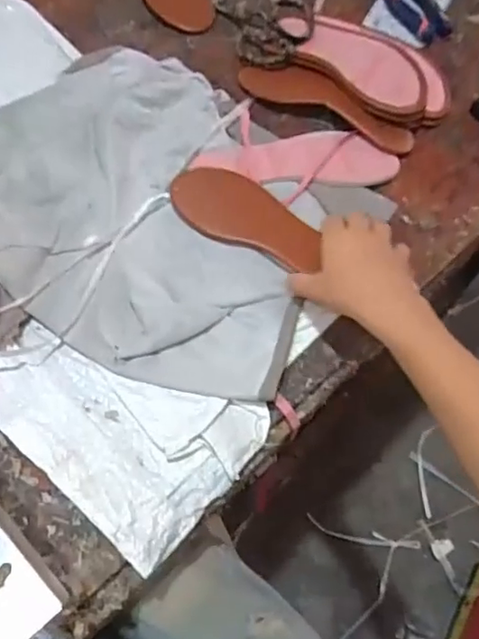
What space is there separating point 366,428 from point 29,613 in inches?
45.70

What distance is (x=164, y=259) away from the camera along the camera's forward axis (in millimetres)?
615

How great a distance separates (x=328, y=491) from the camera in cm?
129.4

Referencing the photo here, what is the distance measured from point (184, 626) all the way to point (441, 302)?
1062 millimetres

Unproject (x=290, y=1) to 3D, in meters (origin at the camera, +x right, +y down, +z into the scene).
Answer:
(0.064, -0.399, 0.772)

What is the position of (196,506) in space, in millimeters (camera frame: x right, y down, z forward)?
(-39, 167, 504)

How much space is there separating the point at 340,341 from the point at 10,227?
0.36m

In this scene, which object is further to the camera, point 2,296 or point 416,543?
point 416,543

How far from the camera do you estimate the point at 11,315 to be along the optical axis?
55.7 cm

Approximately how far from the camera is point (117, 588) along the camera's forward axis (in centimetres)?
47.9

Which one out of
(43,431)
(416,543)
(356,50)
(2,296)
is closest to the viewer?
(43,431)

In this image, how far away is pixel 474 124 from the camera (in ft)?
2.45

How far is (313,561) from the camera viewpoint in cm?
121.5

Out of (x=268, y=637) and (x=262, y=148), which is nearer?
(x=268, y=637)

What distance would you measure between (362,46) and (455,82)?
5.21 inches

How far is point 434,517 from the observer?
1306 mm

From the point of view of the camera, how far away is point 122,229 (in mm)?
634

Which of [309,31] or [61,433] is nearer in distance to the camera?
[61,433]

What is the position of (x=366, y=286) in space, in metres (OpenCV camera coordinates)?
(0.111, -0.028, 0.518)

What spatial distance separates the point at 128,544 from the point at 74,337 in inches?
8.13

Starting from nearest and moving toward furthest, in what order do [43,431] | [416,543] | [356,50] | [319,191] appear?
[43,431] < [319,191] < [356,50] < [416,543]

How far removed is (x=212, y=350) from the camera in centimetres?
56.9

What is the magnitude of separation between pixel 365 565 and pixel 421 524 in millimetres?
160
